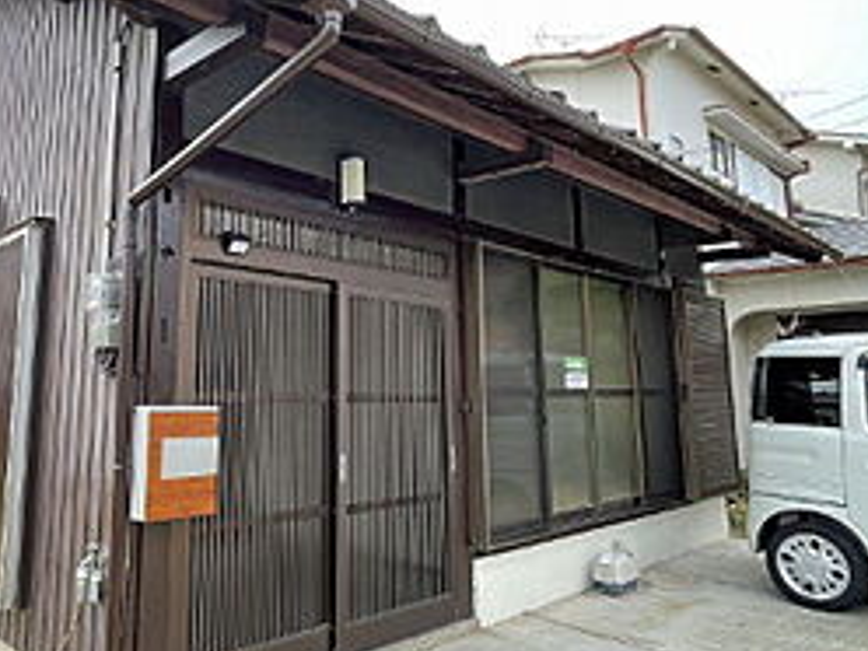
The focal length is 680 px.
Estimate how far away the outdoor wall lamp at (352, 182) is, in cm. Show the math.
Endpoints: (352, 154), (352, 209)
True size ≈ 26.4 cm
Size in pixels = 209 - 154 = 55 px
Distance from the camera = focal length * true size / size in pixels = 680 * 26.4 / 55 = 326.4 cm
